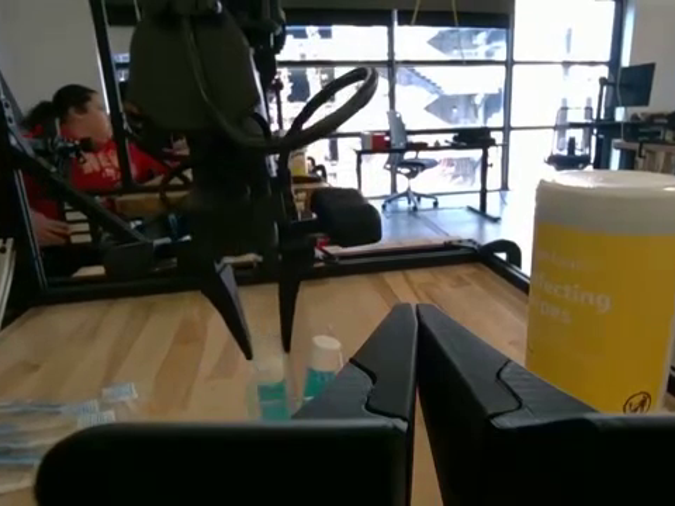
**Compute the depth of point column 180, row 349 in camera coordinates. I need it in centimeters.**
The camera is 56.5 cm from point column 180, row 349.

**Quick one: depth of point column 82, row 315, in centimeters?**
I'd say 67.5 cm.

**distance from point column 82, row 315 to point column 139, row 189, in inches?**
Around 46.9 in, point to point.

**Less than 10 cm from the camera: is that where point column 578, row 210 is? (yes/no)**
No.

